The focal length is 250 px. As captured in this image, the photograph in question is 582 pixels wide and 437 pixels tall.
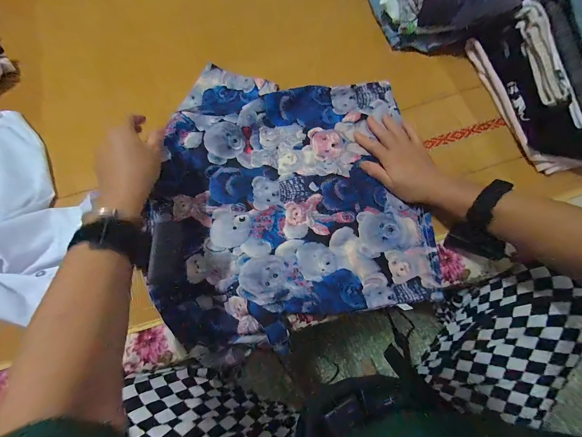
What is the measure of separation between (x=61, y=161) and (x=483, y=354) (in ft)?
2.52

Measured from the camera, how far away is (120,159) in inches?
11.51

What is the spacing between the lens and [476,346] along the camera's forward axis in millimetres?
385

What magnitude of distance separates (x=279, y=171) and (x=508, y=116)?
1.359ft

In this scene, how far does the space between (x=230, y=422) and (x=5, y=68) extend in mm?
758

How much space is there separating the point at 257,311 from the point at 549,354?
0.40 m

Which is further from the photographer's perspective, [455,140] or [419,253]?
[455,140]

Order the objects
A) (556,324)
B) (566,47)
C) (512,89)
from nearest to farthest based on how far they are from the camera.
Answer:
(556,324), (566,47), (512,89)

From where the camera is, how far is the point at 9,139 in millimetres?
418

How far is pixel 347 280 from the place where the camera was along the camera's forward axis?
1.233 feet

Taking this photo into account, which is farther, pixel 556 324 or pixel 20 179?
pixel 20 179

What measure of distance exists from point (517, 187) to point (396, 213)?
202 millimetres

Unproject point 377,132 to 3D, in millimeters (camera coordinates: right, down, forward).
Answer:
(153, -154, 440)

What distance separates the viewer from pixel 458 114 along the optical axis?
1.496 ft

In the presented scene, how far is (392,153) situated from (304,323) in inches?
12.27

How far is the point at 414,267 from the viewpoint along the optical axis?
38.6 centimetres

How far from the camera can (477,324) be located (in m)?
0.40

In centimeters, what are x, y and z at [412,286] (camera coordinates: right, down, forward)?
(18.5, 10.4, 37.8)

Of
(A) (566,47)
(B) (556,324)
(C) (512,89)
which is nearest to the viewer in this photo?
(B) (556,324)

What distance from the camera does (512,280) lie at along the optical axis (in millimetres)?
384

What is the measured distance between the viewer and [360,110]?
457mm

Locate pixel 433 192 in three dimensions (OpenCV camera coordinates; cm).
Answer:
(22.6, -4.2, 39.2)
